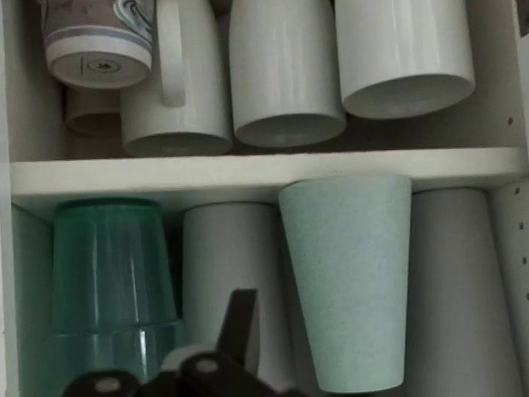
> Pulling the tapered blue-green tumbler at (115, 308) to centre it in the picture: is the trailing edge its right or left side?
Left.
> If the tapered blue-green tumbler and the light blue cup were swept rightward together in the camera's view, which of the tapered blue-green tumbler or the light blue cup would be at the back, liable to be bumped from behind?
The tapered blue-green tumbler.
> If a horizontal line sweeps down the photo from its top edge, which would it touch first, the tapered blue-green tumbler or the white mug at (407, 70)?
The white mug.
